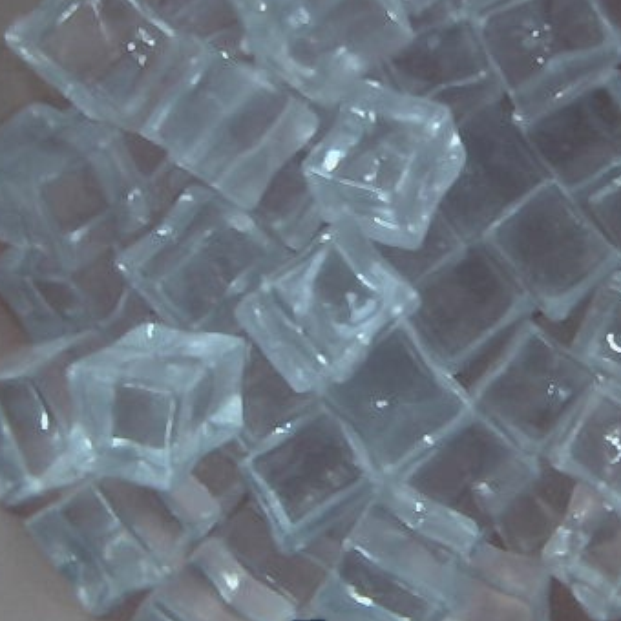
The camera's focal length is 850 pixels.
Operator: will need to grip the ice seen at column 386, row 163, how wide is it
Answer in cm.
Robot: 2.5 cm
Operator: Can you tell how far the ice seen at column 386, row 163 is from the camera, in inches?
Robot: 6.2 in
